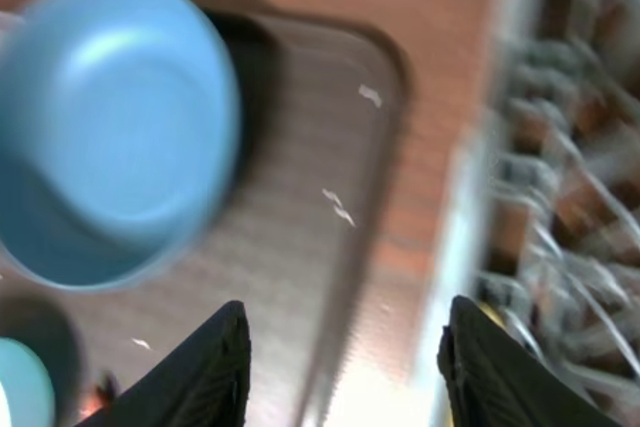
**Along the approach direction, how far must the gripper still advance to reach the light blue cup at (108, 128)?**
around 25.1 cm

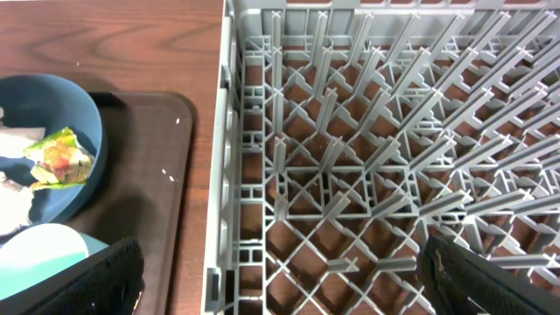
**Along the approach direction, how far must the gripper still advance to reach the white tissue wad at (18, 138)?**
around 22.6 cm

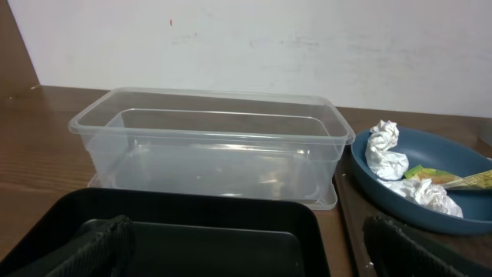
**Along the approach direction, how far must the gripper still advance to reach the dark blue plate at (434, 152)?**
around 28.4 cm

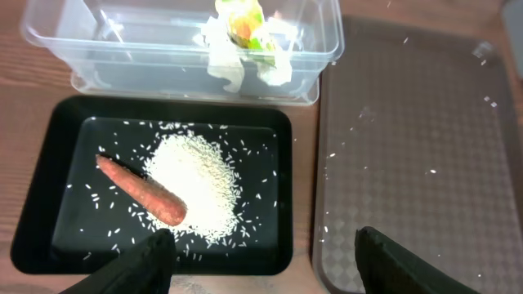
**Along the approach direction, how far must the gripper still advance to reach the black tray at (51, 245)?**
around 13.9 cm

